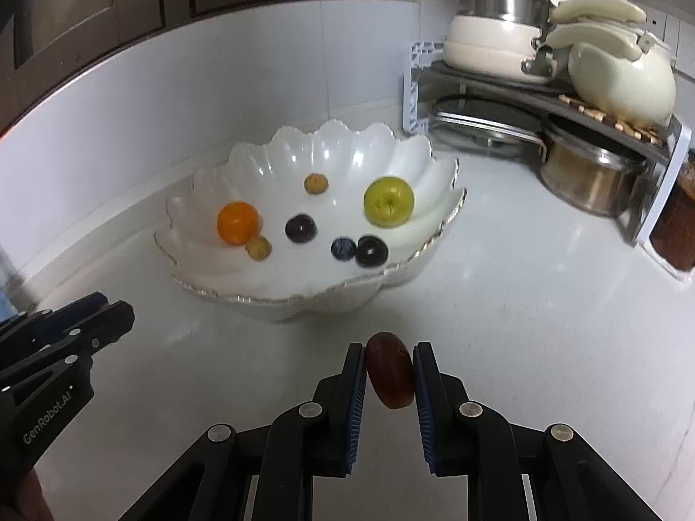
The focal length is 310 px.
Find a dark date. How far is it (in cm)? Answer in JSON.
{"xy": [390, 371], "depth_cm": 11.1}
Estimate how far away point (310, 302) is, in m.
0.170
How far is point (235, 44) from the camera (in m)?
0.276
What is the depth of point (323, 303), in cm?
17.7
